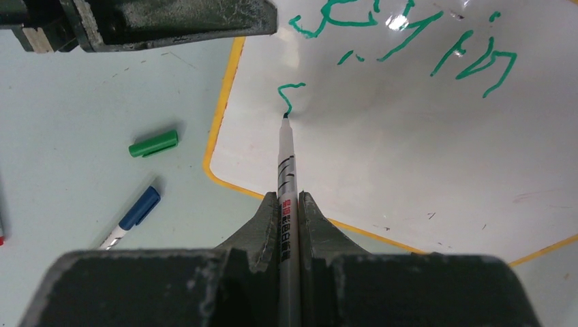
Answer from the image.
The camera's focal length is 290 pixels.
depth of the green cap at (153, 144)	252 millimeters
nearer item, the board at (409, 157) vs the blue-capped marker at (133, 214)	the board
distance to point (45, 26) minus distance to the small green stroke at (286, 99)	-74 millimeters
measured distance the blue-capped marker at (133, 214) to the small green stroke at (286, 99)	172 millimeters
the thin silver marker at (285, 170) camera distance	146 millimeters
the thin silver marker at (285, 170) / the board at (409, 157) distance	100 millimeters
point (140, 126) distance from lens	257 millimeters
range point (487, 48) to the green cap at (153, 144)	245 millimeters
